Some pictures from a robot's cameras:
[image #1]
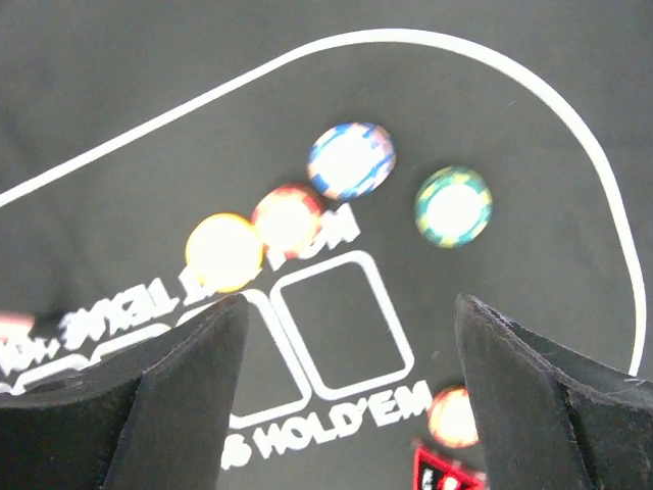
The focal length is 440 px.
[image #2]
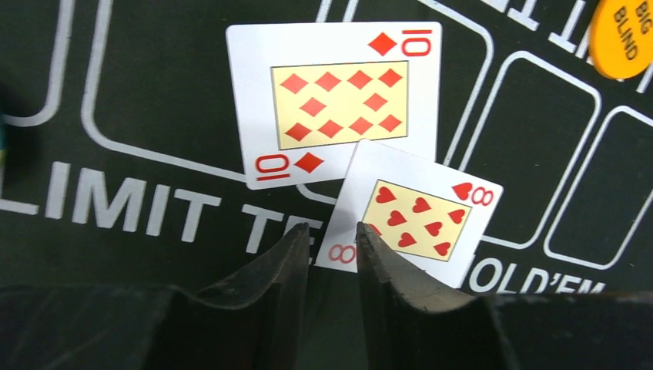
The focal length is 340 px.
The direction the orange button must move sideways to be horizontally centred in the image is left.
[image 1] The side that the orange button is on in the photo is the left.
